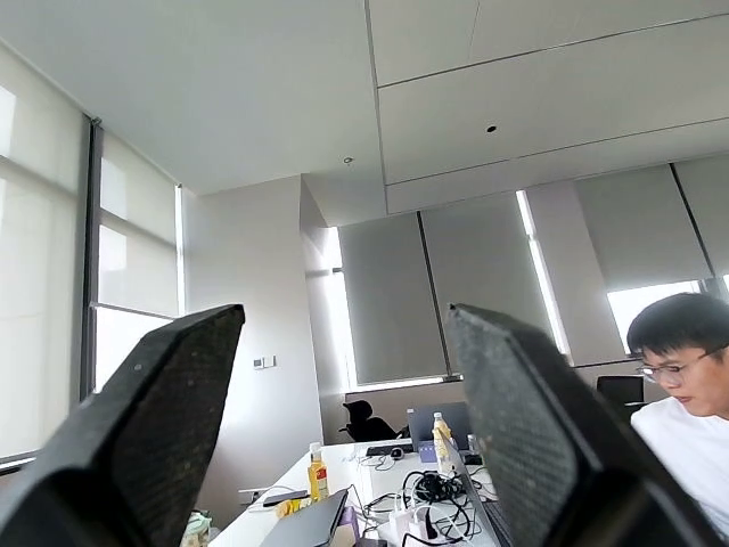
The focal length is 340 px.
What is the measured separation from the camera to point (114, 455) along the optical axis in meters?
0.06

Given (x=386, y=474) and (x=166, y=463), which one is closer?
(x=166, y=463)

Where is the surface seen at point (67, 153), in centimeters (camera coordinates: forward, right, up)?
(184.2, -152.6, 75.3)

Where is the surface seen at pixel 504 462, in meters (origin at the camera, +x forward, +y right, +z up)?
(0.073, 0.032, -0.036)

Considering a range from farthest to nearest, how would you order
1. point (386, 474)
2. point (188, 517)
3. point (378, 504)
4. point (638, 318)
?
point (386, 474) → point (378, 504) → point (638, 318) → point (188, 517)

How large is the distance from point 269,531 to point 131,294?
170.5 centimetres

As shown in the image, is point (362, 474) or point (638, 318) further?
point (362, 474)

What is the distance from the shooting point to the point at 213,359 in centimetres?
8.5

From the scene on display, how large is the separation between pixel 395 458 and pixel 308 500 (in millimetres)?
552

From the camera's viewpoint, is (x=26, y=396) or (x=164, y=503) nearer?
(x=164, y=503)

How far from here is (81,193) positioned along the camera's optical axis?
189.3 centimetres

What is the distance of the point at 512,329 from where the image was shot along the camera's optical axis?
0.237ft

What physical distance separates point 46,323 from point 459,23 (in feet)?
7.80

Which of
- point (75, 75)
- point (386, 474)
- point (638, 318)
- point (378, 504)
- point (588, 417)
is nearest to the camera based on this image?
point (588, 417)

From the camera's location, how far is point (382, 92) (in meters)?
1.96

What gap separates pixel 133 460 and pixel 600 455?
0.07 metres

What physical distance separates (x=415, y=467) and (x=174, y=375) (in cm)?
147.6

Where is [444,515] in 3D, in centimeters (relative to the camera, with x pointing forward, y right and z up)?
(91.8, 24.2, -58.7)

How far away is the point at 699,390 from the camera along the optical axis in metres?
0.66

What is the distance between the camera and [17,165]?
1566 millimetres

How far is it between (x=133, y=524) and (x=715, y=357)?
3.012 feet

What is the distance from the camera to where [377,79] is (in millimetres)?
1865

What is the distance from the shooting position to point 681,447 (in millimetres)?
782
